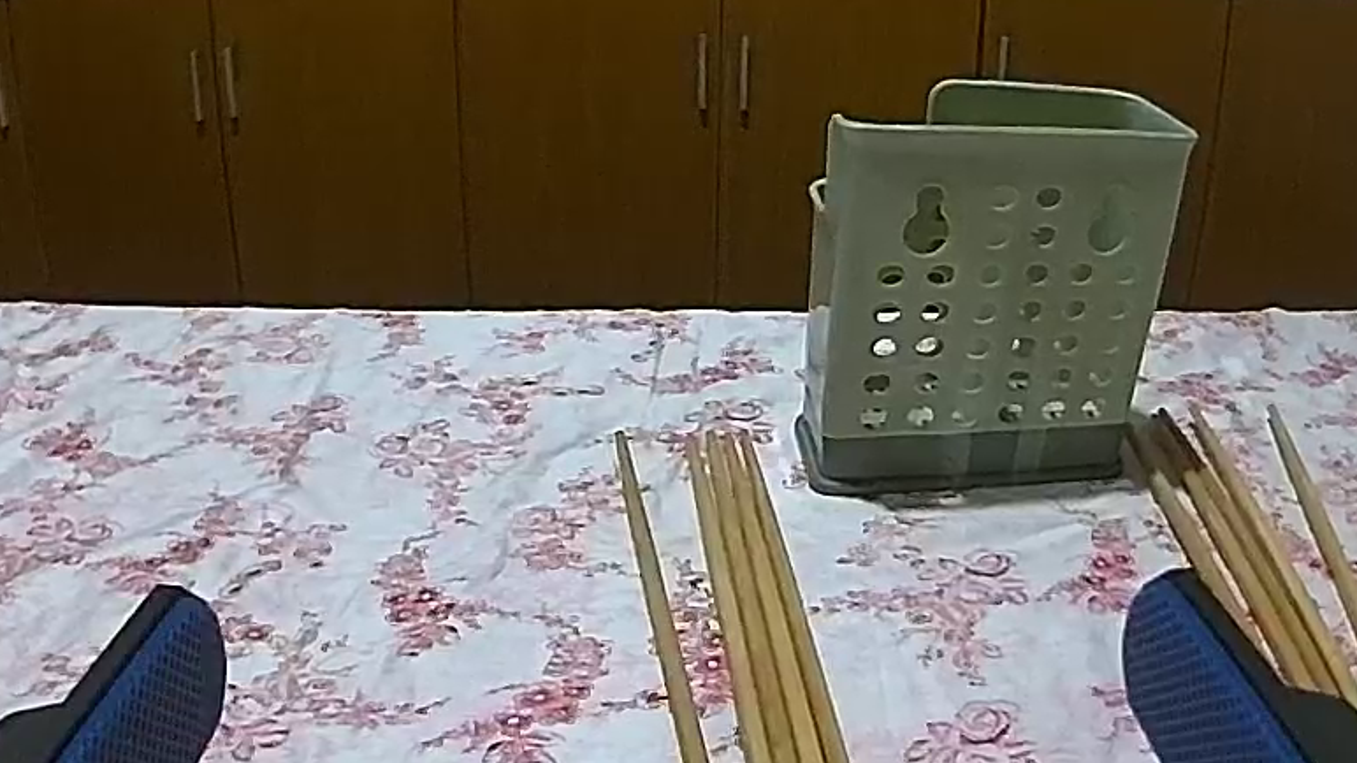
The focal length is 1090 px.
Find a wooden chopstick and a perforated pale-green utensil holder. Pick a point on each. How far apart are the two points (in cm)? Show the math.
Wooden chopstick: pixel (654, 591), depth ≈ 34.8 cm
Perforated pale-green utensil holder: pixel (995, 241), depth ≈ 36.7 cm
Difference in the image plane ≈ 16.6 cm
Depth difference = 36.7 − 34.8 = 1.9 cm
Distance = √(difference in the image plane² + depth difference²) = √(16.6² + 1.9²) = 16.7 cm
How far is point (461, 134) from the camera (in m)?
1.570
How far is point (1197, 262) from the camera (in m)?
1.669
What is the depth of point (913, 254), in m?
0.367
